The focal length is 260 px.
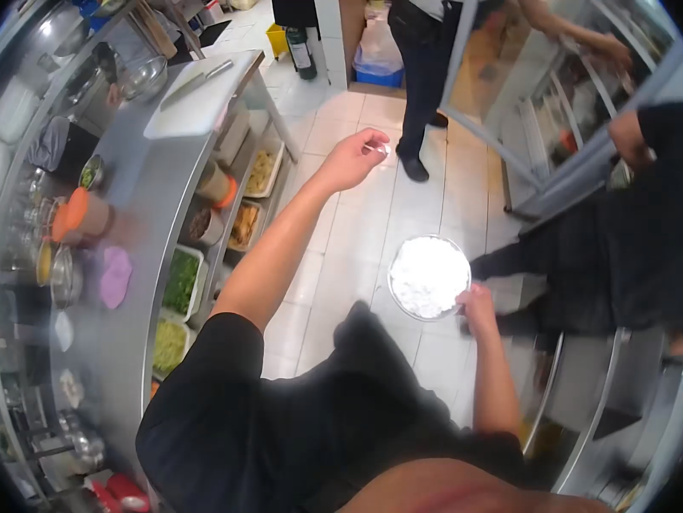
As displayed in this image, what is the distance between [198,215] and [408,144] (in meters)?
1.132

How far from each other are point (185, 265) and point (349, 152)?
0.819 m

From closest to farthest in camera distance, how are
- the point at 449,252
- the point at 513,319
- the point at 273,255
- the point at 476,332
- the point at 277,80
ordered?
the point at 273,255 → the point at 476,332 → the point at 449,252 → the point at 513,319 → the point at 277,80

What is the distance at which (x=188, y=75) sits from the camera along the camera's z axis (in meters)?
0.679

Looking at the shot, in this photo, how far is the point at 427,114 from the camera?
1085 millimetres

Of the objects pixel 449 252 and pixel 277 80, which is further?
pixel 277 80

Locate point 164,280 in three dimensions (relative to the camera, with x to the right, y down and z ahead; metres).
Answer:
(-0.487, 0.069, 0.601)

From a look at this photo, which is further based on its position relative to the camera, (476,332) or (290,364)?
(290,364)

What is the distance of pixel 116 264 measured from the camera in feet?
1.789

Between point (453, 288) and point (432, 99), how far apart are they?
946 millimetres

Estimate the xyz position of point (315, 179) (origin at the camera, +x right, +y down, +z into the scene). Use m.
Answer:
(-0.037, -0.111, 0.366)

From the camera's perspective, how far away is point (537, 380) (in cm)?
98.9

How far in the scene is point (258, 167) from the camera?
1.325m

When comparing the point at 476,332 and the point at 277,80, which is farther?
the point at 277,80

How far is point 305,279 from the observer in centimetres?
139.9

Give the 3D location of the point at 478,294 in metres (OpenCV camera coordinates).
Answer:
(0.259, 0.073, 0.448)

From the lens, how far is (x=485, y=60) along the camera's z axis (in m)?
1.491

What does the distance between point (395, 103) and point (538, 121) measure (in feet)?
3.182

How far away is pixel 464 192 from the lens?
145.1 centimetres

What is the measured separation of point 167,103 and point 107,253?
550 millimetres

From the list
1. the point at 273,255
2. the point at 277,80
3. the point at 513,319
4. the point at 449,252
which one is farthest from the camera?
the point at 277,80

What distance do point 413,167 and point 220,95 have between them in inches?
43.45

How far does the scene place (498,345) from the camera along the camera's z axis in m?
0.387
